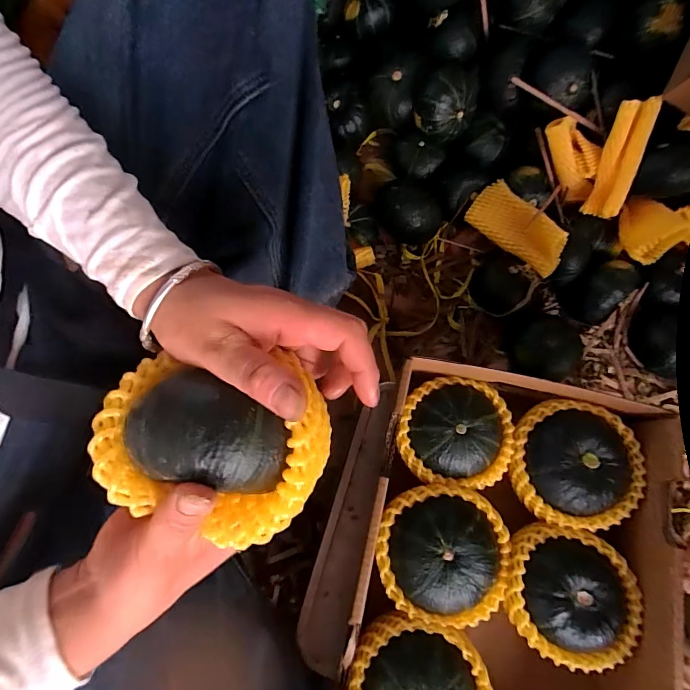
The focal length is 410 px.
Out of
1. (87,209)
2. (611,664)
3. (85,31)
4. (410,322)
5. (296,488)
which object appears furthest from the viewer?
(410,322)

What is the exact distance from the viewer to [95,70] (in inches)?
11.41

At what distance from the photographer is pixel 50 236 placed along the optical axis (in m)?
0.243

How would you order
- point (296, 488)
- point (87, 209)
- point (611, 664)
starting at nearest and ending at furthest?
point (296, 488)
point (87, 209)
point (611, 664)

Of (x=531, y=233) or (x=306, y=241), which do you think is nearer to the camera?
(x=306, y=241)

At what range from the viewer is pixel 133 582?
211 millimetres

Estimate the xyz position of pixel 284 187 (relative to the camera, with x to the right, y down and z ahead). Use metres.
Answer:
(-0.056, -0.147, 0.378)

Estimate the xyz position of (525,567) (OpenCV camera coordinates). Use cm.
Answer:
(16.2, 19.9, 36.4)

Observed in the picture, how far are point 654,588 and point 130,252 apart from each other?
0.489 meters

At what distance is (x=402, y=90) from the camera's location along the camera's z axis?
0.580m

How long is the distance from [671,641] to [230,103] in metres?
0.561

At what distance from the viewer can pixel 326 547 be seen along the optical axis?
427 millimetres

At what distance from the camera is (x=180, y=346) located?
21.1 cm

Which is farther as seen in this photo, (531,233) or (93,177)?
(531,233)

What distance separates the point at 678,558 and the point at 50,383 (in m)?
0.517

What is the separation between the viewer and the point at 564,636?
34.2 cm

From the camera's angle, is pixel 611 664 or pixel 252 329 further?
pixel 611 664

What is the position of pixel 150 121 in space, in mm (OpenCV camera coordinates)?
(-148, -169, 308)

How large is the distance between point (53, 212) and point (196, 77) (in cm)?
15.3

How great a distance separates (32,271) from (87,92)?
0.447ft

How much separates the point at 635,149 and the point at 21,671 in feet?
2.396

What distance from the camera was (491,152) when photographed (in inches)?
23.26

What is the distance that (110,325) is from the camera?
301 millimetres
